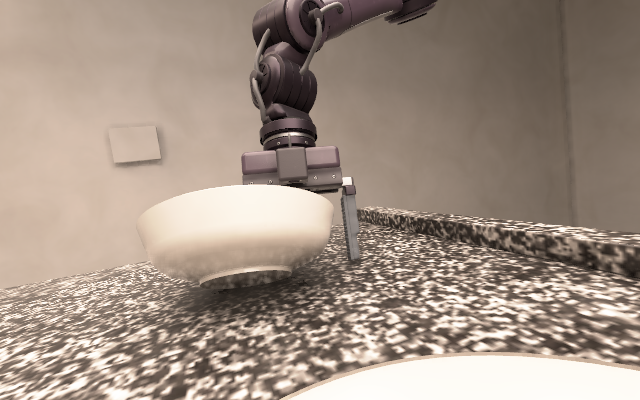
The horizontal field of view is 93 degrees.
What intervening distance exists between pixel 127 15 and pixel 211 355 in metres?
2.298

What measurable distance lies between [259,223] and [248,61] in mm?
2134

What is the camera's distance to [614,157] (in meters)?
2.895

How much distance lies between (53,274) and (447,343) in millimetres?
2260

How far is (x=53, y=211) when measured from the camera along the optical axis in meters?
1.723

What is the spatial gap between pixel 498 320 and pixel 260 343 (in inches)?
5.99

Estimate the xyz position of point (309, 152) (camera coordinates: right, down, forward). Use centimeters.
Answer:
(-1.2, -5.4, 34.3)

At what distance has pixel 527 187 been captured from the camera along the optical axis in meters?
3.050

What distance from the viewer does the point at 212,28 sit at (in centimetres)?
198.3

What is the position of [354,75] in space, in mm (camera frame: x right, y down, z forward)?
(268, -966, 2347)

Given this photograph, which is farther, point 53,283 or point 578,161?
point 578,161

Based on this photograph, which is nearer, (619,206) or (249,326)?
(249,326)

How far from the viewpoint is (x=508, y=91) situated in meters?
2.917

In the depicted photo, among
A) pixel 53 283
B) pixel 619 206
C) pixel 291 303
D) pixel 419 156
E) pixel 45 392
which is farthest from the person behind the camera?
pixel 619 206

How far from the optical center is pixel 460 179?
108.11 inches

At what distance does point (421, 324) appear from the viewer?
0.196 m

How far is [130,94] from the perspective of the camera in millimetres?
1835

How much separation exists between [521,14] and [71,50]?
3.717 m

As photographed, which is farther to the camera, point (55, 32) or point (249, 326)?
point (55, 32)

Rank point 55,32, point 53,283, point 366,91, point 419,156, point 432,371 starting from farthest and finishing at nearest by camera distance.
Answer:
1. point 419,156
2. point 366,91
3. point 55,32
4. point 53,283
5. point 432,371

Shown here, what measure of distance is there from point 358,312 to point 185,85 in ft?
6.880

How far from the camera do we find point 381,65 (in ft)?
7.963

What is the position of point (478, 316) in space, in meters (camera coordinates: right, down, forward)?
(0.103, 0.076, 0.197)
